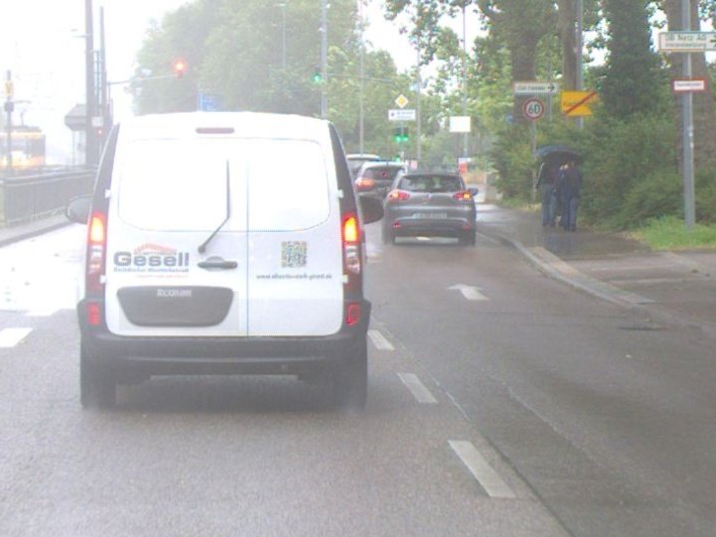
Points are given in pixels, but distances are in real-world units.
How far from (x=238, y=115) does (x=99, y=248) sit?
110 cm

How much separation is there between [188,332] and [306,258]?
797 mm

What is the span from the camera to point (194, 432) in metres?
19.1

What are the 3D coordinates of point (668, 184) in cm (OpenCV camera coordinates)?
(586, -157, 6542)

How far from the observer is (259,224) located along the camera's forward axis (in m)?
19.6

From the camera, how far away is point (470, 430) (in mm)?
19257

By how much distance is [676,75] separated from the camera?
74.7 m

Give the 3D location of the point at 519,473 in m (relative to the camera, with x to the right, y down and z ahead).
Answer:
(0.77, 0.97, 16.55)

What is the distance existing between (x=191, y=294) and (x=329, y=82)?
143 cm

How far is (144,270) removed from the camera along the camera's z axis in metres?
19.7

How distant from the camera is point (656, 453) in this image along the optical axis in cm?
1804

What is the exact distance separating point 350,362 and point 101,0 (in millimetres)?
2491

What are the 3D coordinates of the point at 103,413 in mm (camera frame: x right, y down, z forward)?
(-1486, 838, 20108)

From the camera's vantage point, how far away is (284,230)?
19728 mm

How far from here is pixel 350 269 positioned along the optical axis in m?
19.8

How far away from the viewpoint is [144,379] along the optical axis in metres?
20.0
